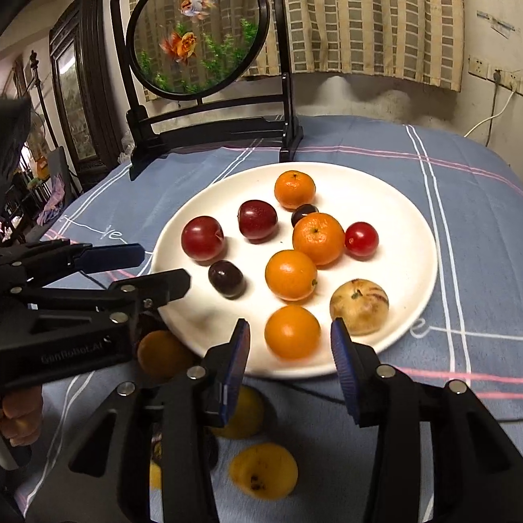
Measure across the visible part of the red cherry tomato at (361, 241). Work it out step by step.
Physical size ≈ 3.0 cm
Edge pixels: (344, 241), (379, 241)
Size in pixels = 379 − 344 = 35 px
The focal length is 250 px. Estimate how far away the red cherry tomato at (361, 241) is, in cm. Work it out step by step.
Depth = focal length × physical size / size in pixels = 250 × 3.0 / 35 = 21.4 cm
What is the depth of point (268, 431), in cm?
13.0
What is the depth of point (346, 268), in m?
0.209
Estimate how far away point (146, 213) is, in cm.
31.2
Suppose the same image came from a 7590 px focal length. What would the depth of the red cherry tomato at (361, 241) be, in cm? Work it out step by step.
Depth = focal length × physical size / size in pixels = 7590 × 3.0 / 35 = 650.6 cm
